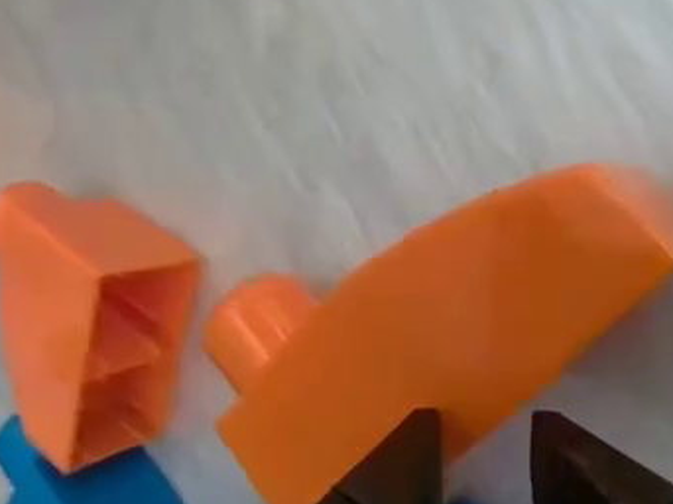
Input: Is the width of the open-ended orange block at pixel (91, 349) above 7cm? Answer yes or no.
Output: no
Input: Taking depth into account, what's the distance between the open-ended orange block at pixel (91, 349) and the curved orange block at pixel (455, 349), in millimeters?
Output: Roughly 115mm in a straight line.
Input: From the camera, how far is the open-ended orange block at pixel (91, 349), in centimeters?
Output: The depth is 16.7cm.
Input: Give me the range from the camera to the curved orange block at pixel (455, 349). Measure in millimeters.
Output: The depth is 99mm.
